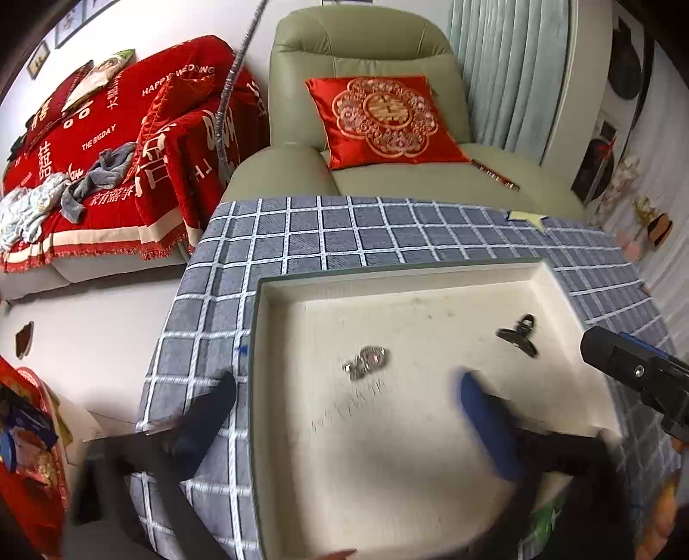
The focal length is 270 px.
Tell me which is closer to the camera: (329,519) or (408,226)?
(329,519)

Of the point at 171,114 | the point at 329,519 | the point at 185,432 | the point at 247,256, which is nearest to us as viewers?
the point at 185,432

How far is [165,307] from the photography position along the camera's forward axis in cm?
87.3

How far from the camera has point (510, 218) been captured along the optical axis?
1.108ft

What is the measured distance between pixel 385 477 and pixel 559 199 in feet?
2.57

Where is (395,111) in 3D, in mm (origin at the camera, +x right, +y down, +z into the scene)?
(138, -526, 623)

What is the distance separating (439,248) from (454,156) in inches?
22.11

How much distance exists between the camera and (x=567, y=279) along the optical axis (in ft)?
0.86

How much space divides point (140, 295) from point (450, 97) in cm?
151.1

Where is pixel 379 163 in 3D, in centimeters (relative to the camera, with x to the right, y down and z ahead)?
(8.3, -34.2, 63.4)

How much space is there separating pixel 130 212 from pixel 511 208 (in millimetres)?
1043

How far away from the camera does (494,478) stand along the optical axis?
0.13m

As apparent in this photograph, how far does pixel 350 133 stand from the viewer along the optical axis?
0.62 metres

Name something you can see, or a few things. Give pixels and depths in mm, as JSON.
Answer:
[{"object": "silver jewelry", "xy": [366, 362], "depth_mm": 189}]

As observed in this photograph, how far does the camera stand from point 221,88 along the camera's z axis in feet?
2.63

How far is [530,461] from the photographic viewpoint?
5.2cm

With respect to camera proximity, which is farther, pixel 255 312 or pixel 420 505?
pixel 255 312

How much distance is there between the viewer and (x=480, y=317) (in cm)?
22.1
